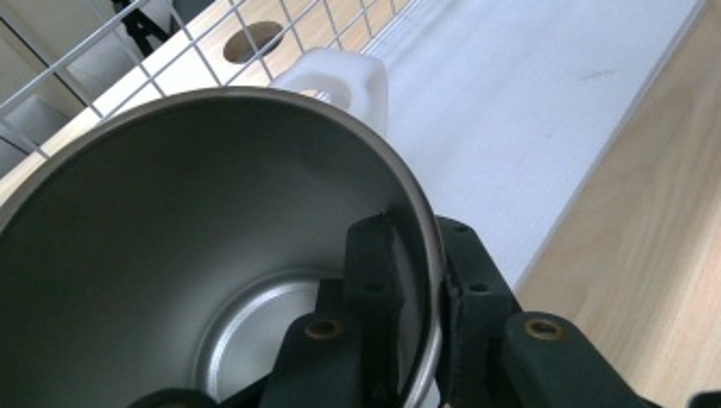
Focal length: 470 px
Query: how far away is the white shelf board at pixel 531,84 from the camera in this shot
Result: 9.2 in.
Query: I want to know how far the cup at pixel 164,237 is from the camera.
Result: 6.0 in.
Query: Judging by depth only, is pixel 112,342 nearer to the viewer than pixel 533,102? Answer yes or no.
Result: Yes.
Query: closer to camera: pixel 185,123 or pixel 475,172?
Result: Pixel 185,123.
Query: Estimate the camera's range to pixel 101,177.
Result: 4.9 in.
